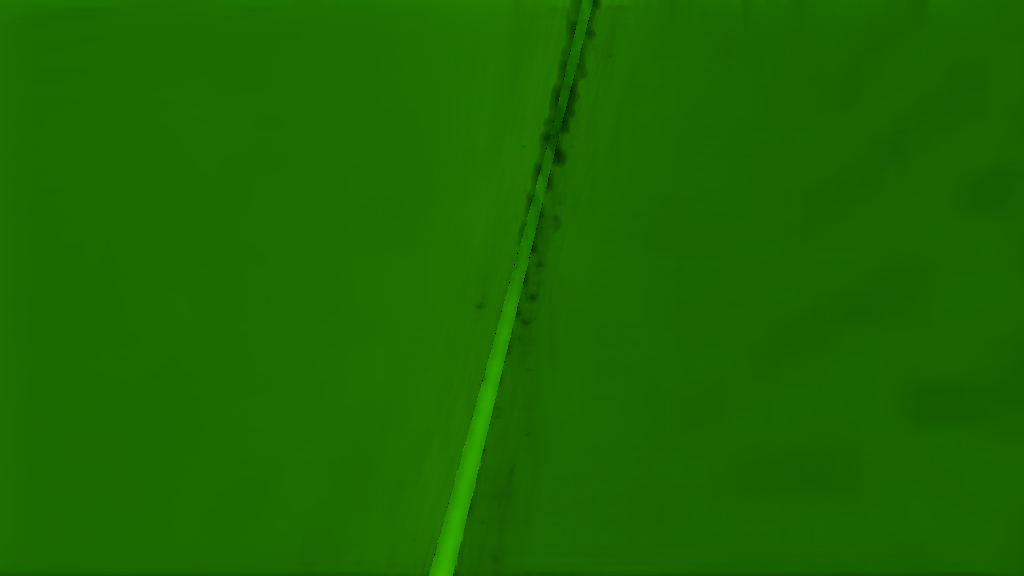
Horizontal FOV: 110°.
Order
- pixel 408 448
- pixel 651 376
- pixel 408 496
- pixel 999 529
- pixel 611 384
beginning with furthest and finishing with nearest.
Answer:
pixel 408 496 → pixel 408 448 → pixel 611 384 → pixel 651 376 → pixel 999 529

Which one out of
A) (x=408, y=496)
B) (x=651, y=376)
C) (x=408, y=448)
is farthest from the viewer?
(x=408, y=496)

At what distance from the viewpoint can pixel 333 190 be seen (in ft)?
0.319

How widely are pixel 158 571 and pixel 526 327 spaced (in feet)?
1.499

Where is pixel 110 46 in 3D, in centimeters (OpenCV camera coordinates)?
(-4.8, -2.9, 4.3)

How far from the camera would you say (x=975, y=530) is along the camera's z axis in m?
0.019

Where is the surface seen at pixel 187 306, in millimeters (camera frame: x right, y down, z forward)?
(-56, 3, 62)

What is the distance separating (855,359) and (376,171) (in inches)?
4.86

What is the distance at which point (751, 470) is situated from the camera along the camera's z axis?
0.114 ft

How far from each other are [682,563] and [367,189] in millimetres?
117

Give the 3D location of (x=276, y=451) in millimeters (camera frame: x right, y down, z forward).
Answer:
(-66, 46, 102)

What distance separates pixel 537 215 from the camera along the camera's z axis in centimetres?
256.6

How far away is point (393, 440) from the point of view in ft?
0.777

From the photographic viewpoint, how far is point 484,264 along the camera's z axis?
0.520 metres

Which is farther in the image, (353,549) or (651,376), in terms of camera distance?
(353,549)

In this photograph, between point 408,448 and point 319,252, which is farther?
point 408,448

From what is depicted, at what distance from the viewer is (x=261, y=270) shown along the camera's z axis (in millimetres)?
78

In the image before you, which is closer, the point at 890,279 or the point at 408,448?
the point at 890,279

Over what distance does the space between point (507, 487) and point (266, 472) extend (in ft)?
0.585

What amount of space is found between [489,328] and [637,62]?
39.72 inches

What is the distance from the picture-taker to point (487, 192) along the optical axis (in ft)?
1.229

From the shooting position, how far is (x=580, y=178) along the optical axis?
0.276 meters
